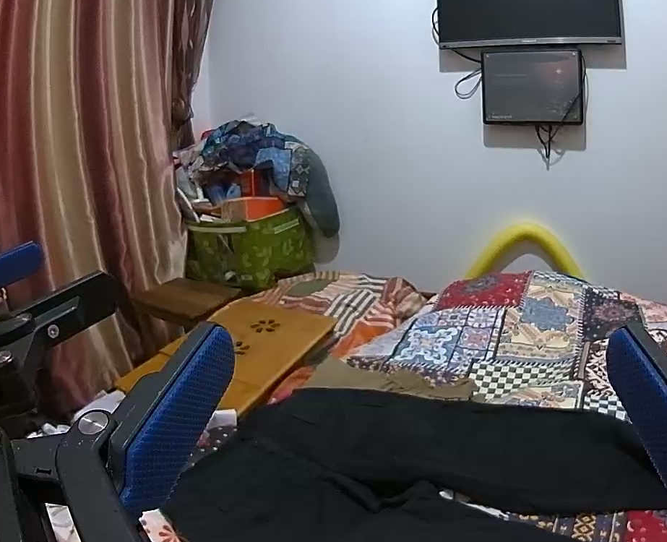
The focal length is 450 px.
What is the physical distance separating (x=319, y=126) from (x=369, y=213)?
46.4 centimetres

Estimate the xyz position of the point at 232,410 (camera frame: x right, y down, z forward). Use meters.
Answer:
(-0.189, 0.255, 0.773)

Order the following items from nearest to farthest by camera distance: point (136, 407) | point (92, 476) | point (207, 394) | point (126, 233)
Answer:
point (92, 476) → point (136, 407) → point (207, 394) → point (126, 233)

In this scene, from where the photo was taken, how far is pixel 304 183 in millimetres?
1914

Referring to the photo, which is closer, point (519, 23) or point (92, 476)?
point (92, 476)

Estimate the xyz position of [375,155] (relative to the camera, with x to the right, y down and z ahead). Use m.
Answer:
(0.177, -0.503, 1.892)

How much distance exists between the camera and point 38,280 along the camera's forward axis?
140.4 cm

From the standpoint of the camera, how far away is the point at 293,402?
68.0cm

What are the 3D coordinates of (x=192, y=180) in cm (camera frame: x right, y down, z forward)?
(-67.8, -40.5, 201.6)

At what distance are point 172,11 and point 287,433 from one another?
2096 millimetres

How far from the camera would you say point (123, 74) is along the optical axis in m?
1.678

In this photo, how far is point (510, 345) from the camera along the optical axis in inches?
32.95

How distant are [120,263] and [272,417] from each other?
4.523ft

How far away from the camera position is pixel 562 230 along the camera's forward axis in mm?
1587

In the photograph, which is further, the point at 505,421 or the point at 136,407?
the point at 505,421

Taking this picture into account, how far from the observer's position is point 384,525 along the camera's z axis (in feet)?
1.398

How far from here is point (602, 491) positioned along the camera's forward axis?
1.365 feet

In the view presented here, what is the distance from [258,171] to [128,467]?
189.0cm

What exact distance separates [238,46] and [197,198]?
0.838 meters

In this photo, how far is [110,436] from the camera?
0.083 meters

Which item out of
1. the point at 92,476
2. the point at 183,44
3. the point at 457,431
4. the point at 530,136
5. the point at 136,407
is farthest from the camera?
the point at 183,44

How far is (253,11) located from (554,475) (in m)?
2.306

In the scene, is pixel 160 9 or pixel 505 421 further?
pixel 160 9
